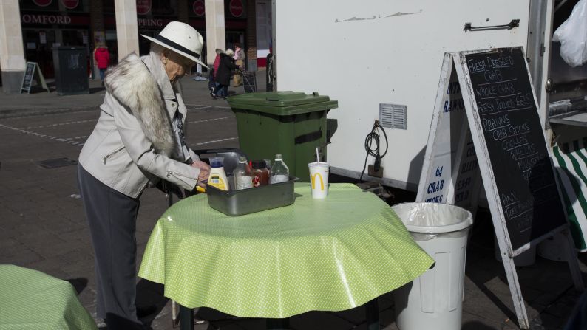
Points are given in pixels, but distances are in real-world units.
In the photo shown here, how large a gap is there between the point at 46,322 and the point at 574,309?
1.46 meters

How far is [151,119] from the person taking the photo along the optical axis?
319 cm

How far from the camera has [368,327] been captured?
3029 millimetres

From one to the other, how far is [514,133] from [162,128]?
93.6 inches

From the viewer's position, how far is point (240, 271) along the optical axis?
2490mm

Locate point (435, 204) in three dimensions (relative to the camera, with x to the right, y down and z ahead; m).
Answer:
(0.94, 0.26, 4.03)

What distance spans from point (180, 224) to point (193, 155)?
0.93 m

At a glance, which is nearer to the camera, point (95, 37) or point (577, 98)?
point (577, 98)

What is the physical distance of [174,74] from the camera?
3.51 m

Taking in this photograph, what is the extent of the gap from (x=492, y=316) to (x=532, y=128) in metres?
1.35

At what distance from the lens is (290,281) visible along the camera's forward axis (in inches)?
97.4

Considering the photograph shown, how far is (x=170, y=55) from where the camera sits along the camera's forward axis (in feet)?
11.3

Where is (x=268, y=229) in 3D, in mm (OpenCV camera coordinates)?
(-111, 288, 2705)

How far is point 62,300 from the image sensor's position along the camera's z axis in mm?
1993

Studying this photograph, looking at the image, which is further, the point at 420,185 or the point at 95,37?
the point at 95,37

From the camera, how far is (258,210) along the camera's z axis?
298cm

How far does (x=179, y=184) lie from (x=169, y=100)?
0.53m

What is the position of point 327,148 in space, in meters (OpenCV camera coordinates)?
(0.34, -0.17, 6.13)

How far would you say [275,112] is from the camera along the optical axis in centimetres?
575

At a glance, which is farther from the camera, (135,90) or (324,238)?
(135,90)

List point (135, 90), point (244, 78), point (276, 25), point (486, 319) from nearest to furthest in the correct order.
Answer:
point (135, 90) → point (486, 319) → point (276, 25) → point (244, 78)

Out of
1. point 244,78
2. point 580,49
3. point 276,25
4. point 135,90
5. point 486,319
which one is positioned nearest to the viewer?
point 135,90

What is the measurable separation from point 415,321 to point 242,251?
157 cm
